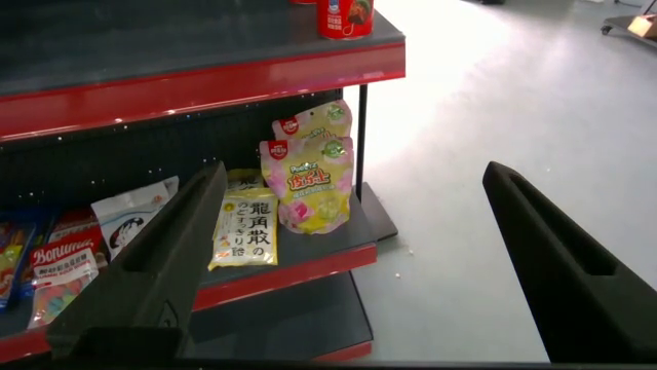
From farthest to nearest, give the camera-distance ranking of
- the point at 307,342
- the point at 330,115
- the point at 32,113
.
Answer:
the point at 307,342 > the point at 330,115 > the point at 32,113

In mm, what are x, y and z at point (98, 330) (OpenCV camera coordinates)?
(-44, 27, 64)

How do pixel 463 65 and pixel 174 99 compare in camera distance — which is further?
pixel 463 65

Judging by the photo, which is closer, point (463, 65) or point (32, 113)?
point (32, 113)

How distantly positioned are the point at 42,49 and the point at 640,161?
2314mm

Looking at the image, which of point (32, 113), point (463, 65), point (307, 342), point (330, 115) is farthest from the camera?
point (463, 65)

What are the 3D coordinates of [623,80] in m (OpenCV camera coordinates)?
(1.871, -0.671, 2.201)

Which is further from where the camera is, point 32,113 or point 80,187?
point 80,187

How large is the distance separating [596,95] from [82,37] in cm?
257.9

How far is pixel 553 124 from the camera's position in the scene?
1.909 m

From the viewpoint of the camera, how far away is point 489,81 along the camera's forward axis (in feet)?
7.080

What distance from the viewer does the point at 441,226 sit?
142.3 centimetres

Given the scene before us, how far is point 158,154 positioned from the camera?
29.65 inches

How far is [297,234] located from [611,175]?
173.5 centimetres

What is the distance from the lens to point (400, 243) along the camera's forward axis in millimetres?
1360

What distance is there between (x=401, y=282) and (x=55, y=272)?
100.1 cm

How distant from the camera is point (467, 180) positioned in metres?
1.620

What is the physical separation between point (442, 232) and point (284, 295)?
71.1 centimetres

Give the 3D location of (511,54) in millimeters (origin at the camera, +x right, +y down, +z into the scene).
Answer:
(1273, -918, 2404)

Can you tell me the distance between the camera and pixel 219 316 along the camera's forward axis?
1.005 metres

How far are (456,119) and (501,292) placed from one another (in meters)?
1.027

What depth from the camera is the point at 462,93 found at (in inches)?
82.08

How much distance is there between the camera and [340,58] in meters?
0.374
